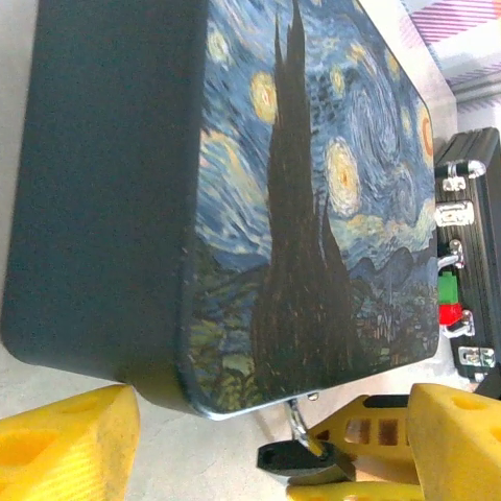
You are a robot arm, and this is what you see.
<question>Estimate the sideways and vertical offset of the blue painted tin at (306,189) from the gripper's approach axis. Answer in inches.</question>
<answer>right 0.3, up 1.6</answer>
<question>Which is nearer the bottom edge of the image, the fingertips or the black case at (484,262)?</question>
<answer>the fingertips</answer>
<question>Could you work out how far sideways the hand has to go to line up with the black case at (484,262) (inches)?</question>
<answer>right 9.7</answer>
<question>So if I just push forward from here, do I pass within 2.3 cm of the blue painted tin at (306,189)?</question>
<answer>no</answer>
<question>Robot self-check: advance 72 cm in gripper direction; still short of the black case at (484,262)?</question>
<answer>no</answer>
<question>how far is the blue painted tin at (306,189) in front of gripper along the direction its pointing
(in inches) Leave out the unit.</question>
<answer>1.3</answer>
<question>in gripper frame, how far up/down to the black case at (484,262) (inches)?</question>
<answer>down 5.6</answer>
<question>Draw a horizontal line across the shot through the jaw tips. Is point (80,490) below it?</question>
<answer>yes</answer>
